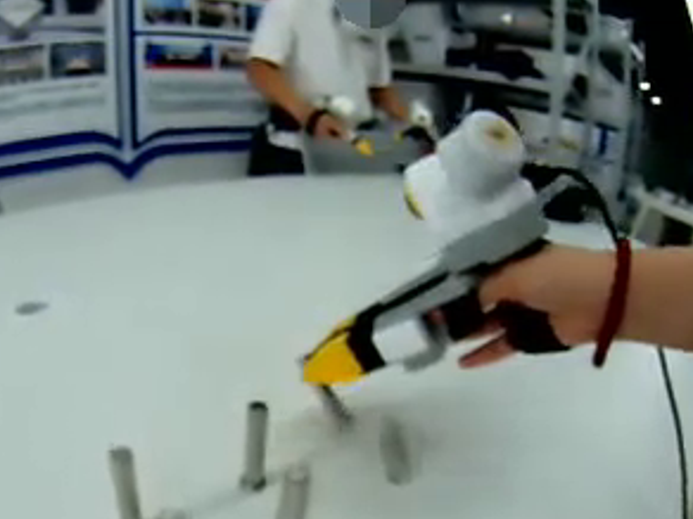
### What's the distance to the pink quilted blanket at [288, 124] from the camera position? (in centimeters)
not visible

### Find any pins. Give the pixel, then the depth in centimeters.
[126, 494], 20.8 centimetres

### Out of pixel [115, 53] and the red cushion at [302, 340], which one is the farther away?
no red cushion visible

### What's the distance to pixel [440, 219] from the camera position? (in centimeters)
27.1 centimetres

### From where the camera is, is pixel [188, 84] the more distant one compared to pixel [167, 299]? Yes or no?
yes

